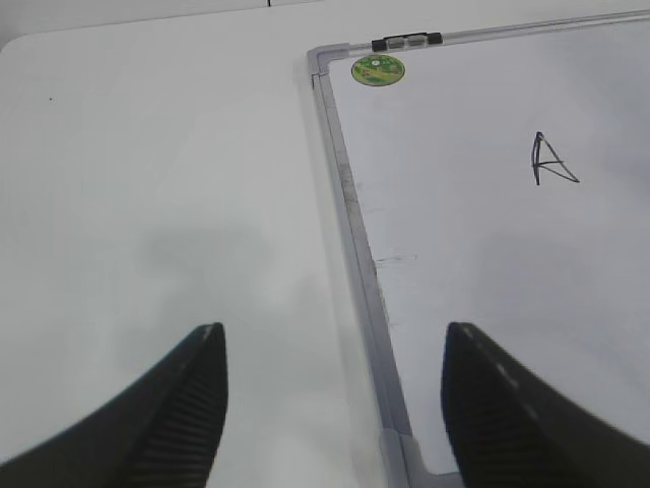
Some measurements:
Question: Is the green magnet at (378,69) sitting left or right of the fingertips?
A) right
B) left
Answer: A

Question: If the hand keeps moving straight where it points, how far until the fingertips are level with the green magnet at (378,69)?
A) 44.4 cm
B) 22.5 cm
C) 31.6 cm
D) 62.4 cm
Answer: A

